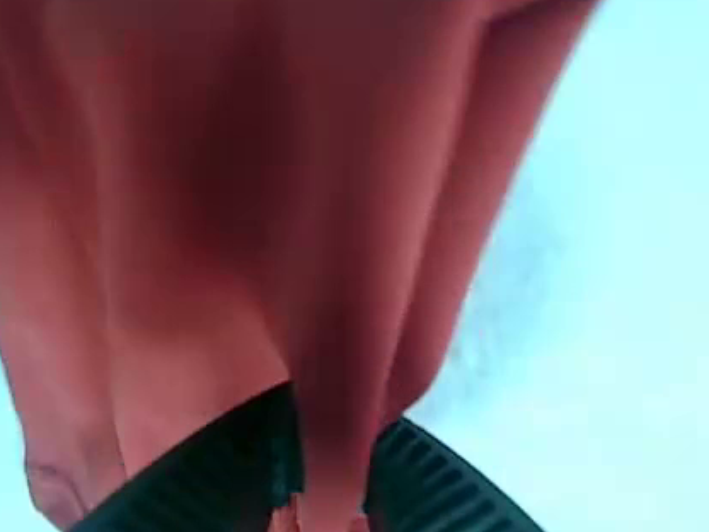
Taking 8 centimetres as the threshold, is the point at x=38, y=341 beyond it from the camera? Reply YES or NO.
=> YES.
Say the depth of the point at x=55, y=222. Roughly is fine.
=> 17 centimetres.
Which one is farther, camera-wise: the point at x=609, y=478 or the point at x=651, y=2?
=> The point at x=609, y=478.
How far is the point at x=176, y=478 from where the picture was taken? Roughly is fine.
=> 11 centimetres.
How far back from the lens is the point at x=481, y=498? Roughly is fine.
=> 10 centimetres.
